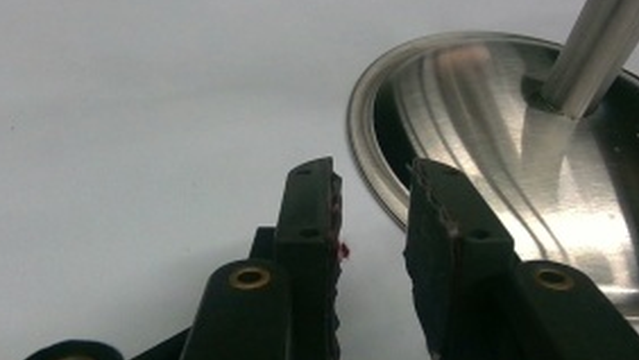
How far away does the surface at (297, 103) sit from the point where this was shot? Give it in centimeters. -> 18.9
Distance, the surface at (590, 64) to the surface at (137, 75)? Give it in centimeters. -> 16.2
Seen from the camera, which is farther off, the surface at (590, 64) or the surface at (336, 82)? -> surface at (336, 82)
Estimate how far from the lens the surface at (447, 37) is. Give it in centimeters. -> 22.6
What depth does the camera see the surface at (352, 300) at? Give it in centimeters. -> 13.3
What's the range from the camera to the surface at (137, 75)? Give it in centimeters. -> 19.3
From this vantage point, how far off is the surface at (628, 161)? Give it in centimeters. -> 17.5
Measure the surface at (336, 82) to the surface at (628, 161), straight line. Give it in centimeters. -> 11.2
